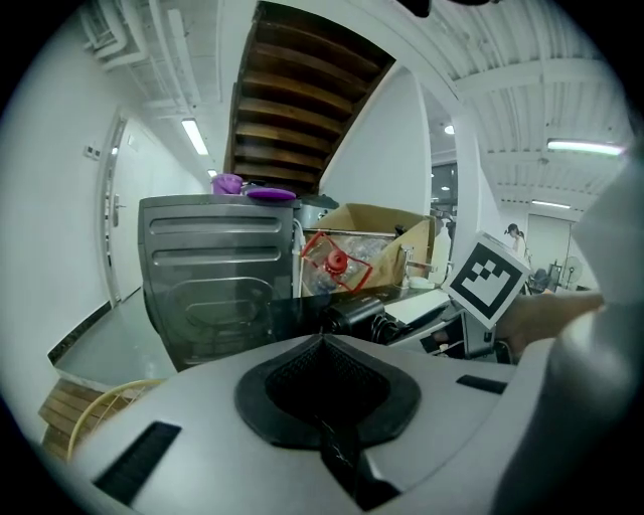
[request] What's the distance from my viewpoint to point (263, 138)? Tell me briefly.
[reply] Point (263, 138) sits 54.5 in from the camera.
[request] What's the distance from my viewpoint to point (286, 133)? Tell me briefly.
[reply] Point (286, 133) sits 56.2 in from the camera.
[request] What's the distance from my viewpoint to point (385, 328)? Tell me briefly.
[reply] Point (385, 328) sits 8.4 in from the camera.
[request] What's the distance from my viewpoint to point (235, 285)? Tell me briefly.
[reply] Point (235, 285) sits 17.7 in from the camera.
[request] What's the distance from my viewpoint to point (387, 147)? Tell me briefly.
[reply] Point (387, 147) sits 45.4 in from the camera.
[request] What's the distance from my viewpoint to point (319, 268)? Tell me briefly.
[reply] Point (319, 268) sits 19.5 in from the camera.
